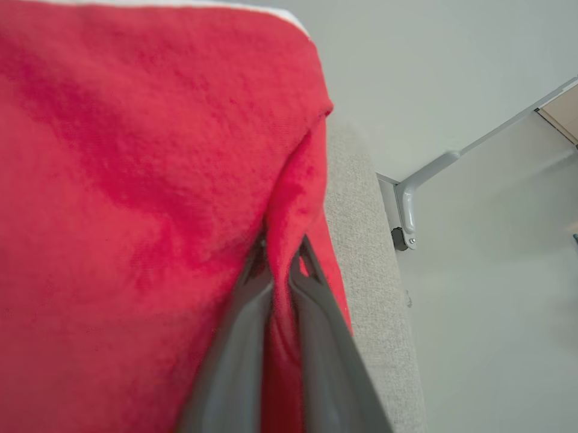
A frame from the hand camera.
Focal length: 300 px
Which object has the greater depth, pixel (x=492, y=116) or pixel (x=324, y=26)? pixel (x=492, y=116)
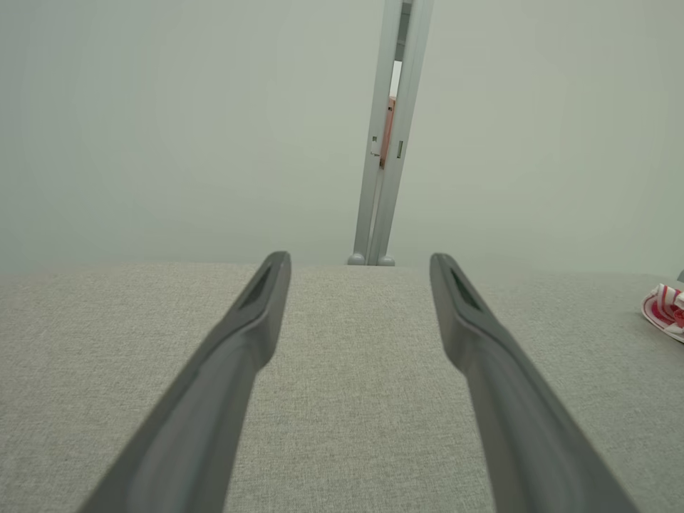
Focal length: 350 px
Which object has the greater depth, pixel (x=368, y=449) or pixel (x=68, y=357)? pixel (x=68, y=357)
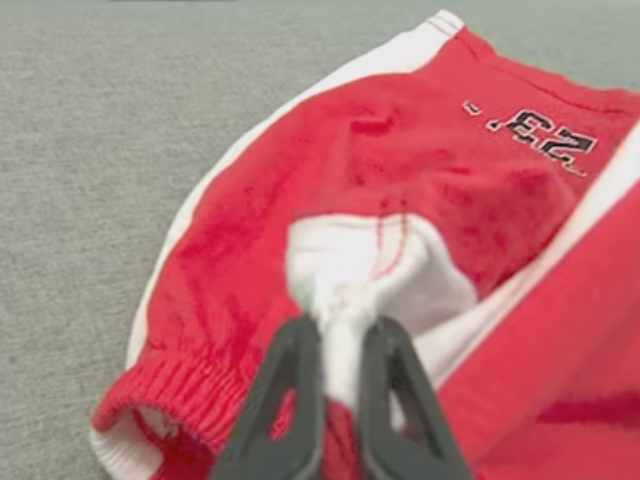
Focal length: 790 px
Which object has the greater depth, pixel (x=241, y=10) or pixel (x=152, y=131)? pixel (x=241, y=10)
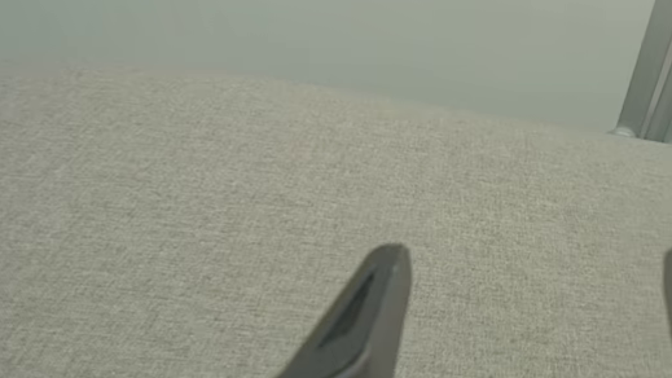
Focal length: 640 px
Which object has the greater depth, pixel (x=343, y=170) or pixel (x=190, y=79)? pixel (x=190, y=79)
